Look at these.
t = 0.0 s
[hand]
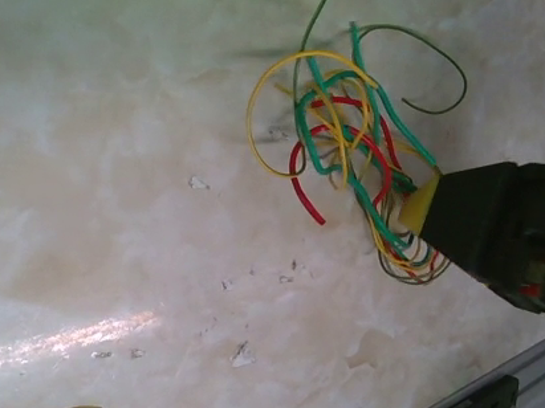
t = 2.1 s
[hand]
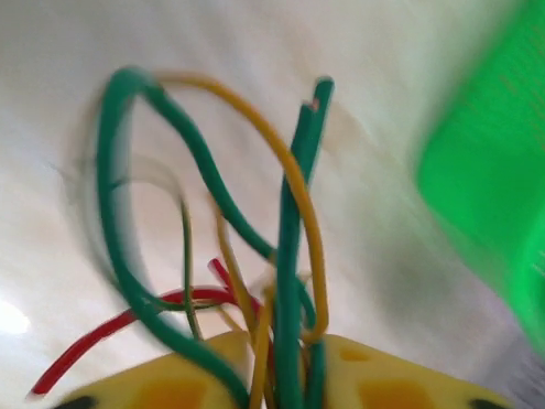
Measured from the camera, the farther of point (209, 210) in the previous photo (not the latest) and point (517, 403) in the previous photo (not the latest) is point (517, 403) in the previous photo (not the latest).
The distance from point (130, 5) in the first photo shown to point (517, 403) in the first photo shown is fifty-one centimetres.
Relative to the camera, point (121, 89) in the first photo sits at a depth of twenty centimetres.
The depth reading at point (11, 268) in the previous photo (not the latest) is eighteen centimetres.
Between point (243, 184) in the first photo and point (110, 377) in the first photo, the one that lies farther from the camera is point (243, 184) in the first photo.
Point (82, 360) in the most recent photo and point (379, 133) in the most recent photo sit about nineteen centimetres from each other.
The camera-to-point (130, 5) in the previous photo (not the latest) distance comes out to twenty centimetres.
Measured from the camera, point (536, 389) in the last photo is sixty-seven centimetres away.
